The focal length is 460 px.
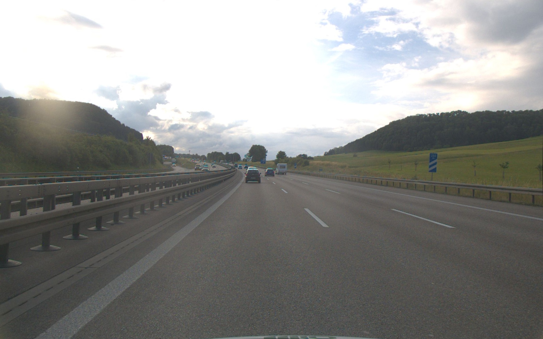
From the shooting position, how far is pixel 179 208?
59.5 ft

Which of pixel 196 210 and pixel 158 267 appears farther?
pixel 196 210

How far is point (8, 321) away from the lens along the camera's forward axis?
4715 millimetres

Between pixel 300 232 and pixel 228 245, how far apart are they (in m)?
2.86

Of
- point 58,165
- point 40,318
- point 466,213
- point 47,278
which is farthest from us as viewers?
point 58,165

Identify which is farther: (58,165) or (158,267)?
(58,165)

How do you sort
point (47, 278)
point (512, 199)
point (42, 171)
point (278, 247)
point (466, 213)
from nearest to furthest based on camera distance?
point (47, 278) → point (278, 247) → point (466, 213) → point (512, 199) → point (42, 171)

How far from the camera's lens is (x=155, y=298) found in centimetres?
555

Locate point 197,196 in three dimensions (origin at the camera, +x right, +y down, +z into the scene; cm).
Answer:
(-447, 162, 2592)

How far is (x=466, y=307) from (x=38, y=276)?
572 centimetres

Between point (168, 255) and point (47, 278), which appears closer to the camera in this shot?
point (47, 278)

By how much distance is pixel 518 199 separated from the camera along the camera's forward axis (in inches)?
952

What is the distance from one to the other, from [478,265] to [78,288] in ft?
20.6

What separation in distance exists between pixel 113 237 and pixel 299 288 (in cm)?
576

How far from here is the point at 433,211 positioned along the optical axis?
18205mm

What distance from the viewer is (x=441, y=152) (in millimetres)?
36933

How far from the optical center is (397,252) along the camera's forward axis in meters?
8.85

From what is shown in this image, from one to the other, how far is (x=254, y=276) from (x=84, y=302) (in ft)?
7.93

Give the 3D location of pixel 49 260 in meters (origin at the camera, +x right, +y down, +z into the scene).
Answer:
(-3.72, 1.47, 7.48)

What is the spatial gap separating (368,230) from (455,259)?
13.5 feet

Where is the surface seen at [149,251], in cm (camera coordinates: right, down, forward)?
(-243, 155, 879)

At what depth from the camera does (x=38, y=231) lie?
22.5ft

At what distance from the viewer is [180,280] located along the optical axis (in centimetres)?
649
